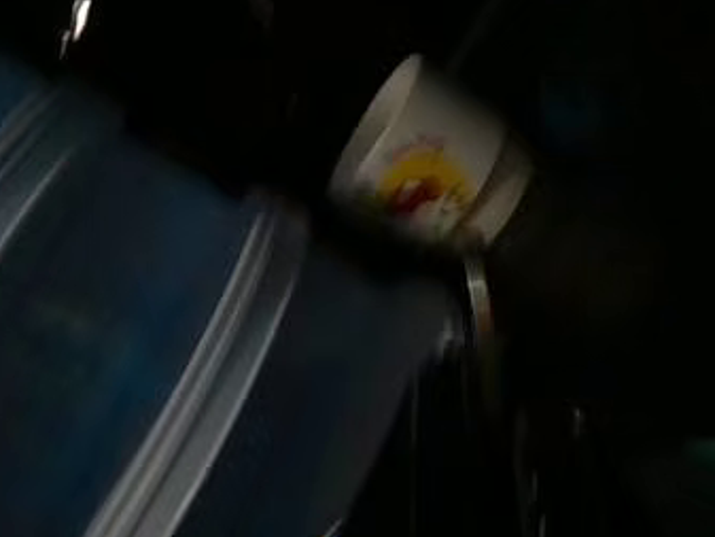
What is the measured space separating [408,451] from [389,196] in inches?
13.94

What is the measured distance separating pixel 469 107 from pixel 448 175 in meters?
0.04

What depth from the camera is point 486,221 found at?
1.326ft

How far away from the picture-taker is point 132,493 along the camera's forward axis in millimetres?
361

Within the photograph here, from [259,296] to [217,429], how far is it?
6.2cm

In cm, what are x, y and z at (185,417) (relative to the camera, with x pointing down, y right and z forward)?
(6.2, -7.1, 36.8)

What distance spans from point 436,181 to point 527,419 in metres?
0.35

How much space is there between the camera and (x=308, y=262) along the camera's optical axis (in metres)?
0.41

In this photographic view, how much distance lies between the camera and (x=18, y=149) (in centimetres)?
37.9

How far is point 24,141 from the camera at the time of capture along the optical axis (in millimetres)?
382

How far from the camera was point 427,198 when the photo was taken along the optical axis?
1.433 ft

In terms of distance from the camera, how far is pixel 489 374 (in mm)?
101

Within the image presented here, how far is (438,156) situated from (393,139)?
24mm

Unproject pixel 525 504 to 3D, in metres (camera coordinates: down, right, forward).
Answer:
(0.022, 0.016, 0.082)

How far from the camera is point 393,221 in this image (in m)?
0.45

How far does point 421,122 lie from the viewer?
1.399ft

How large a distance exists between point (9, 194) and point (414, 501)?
330mm

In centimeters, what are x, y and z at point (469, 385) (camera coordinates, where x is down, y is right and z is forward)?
(1.3, 1.3, 10.0)
